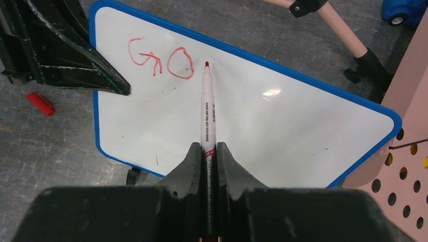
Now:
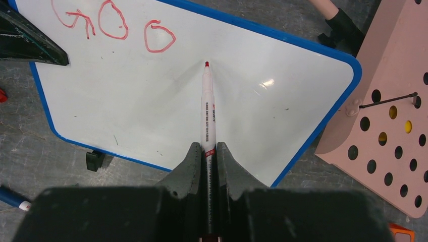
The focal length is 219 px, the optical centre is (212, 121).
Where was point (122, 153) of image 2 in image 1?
[159, 171]
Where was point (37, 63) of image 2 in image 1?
[100, 92]
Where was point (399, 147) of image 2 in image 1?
[417, 181]
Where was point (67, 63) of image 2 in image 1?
[129, 93]
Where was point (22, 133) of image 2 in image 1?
[66, 146]
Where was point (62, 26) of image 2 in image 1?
[133, 64]
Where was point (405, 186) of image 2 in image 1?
[421, 218]
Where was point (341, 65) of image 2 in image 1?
[383, 117]
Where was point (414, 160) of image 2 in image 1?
out of view
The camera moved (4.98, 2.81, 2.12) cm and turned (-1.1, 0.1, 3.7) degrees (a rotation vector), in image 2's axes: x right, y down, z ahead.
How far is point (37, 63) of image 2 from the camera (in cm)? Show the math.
In image 1: (100, 92)
Lens distortion: small
Without the rotation = (100, 92) rotated by (1.1, -0.1, -3.7) degrees = (97, 95)
Shift in x = 97 - 37 = 60 px
Pixels from centre = 97 - 212 = -115 px
Depth = (focal length · move right - pixels from centre · move ahead) / shift = (219 · 4.98 - (-115) · 2.12) / 60 = (1090.62 - (-243.8)) / 60 = 1334.42 / 60 = 22.2 cm
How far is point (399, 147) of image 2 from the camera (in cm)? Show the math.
In image 1: (417, 181)
Lens distortion: small
Without the rotation = (417, 181) rotated by (1.1, -0.1, -3.7) degrees = (419, 163)
Shift in x = 419 - 399 = 20 px
Pixels from centre = 419 - 212 = 207 px
Depth = (focal length · move right - pixels from centre · move ahead) / shift = (219 · 4.98 - 207 · 2.12) / 20 = (1090.62 - 438.84) / 20 = 651.78 / 20 = 32.6 cm
